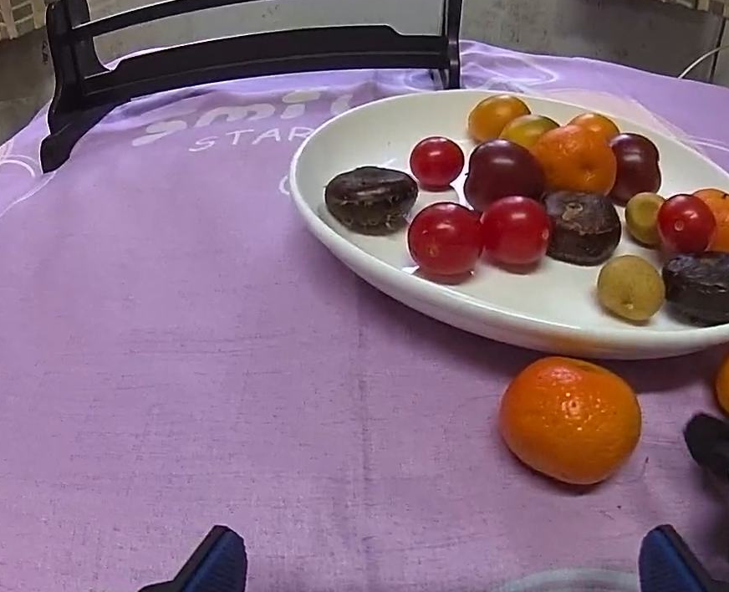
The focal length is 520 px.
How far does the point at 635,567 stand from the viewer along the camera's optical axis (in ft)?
0.394

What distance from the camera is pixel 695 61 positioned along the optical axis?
0.849 m

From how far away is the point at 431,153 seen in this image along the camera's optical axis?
0.871 ft

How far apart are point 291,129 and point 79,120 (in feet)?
0.784

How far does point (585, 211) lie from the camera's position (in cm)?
21.9

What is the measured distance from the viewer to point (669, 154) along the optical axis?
0.952 ft

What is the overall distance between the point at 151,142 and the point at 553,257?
305 mm

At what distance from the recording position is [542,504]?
0.140 m

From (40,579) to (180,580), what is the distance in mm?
89

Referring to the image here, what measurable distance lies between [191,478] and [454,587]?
0.090 metres

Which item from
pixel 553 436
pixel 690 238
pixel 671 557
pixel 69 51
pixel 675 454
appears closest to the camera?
pixel 671 557

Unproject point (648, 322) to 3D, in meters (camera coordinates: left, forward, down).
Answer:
(-0.116, 0.189, 0.007)

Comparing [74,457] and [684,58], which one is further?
[684,58]

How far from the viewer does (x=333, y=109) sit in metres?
0.381

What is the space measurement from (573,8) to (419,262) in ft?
3.236

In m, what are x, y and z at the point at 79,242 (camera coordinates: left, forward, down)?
(0.166, 0.267, -0.038)

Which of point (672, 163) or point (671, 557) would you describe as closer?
point (671, 557)

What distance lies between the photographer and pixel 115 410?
0.576ft

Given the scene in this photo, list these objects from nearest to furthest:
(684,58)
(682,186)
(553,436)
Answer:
1. (553,436)
2. (682,186)
3. (684,58)

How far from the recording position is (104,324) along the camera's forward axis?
0.698ft

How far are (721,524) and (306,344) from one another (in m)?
0.164

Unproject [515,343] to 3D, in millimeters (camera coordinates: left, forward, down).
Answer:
(-50, 165, 15)

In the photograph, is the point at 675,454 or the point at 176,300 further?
the point at 176,300
